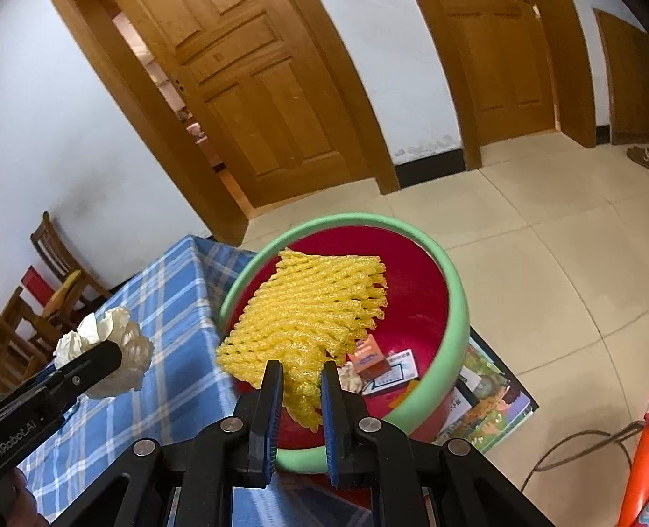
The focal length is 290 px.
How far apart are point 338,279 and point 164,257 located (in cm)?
39.1

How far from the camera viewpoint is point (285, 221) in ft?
4.977

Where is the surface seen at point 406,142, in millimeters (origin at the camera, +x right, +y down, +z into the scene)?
(368, -544, 1175)

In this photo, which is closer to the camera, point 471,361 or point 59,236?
point 471,361

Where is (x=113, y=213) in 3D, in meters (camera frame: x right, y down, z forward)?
(-1.208, -0.331, 1.331)

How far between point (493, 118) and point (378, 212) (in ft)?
2.993

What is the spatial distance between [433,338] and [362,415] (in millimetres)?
332

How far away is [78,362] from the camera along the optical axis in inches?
4.18

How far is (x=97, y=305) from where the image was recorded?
68.37 inches

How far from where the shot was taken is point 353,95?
103.1 centimetres

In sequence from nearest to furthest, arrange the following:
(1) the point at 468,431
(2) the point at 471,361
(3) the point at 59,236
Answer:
(1) the point at 468,431 → (2) the point at 471,361 → (3) the point at 59,236

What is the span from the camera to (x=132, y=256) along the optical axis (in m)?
1.547

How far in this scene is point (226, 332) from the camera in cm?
28.0

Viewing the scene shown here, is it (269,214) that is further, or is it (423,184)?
(269,214)

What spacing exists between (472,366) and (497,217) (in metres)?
0.805

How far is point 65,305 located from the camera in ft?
3.948

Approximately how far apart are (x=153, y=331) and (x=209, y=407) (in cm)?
15.6

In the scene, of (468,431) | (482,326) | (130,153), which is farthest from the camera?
(130,153)

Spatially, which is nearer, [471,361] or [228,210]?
[471,361]

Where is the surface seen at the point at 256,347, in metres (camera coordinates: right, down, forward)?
(-0.034, 0.042, 0.137)

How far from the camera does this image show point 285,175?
1.586m

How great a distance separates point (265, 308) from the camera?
155 millimetres

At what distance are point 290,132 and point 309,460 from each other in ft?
4.953
